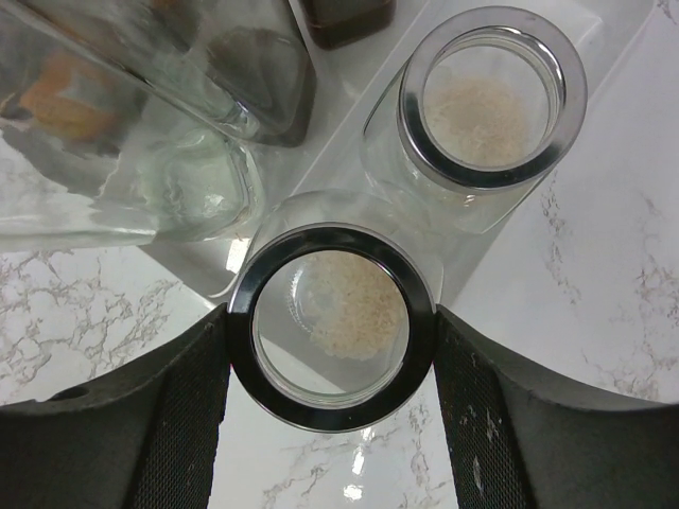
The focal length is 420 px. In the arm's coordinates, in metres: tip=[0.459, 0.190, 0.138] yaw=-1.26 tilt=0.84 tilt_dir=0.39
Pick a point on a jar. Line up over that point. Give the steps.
Jar: pixel (480, 116)
Spot straight below the gripper: (332, 313)
Offset right in the picture ~ 0.080 m
Offset up in the picture ~ 0.103 m
Picture right, in the arm's axes = (cos(yaw), sin(yaw)) = (cos(-1.26), sin(-1.26)) = (0.306, -0.952)
Picture up, in the arm's axes = (-sin(yaw), cos(yaw)) = (0.952, 0.306)
Move = offset right * picture right + offset up * picture up = 0.080 * (0.306, -0.952) + 0.103 * (0.952, 0.306) = (0.123, -0.045) m
New position = tip + move = (0.459, 0.190) + (0.123, -0.045) = (0.582, 0.145) m
Length of the move = sqrt(0.123**2 + (-0.045)**2) = 0.131 m
Already lined up (within 0.02 m)? 0.131 >= 0.02, so no
